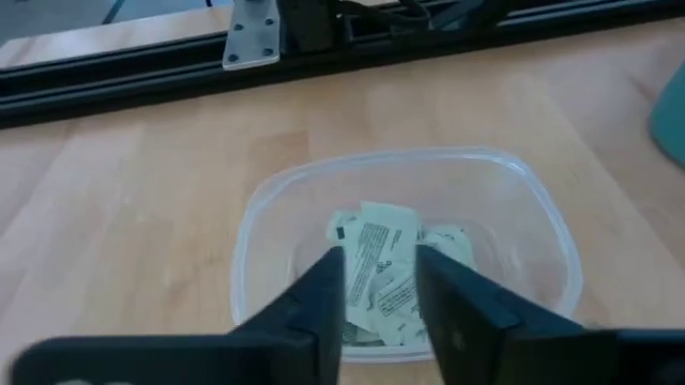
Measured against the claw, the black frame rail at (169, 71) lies left.
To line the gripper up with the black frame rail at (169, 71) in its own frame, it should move 7 inches to the left and 2 inches up.
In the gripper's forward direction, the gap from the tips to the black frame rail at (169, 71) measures 9 inches.
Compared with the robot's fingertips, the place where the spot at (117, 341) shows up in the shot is lower.
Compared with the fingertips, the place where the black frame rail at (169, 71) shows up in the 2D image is higher.
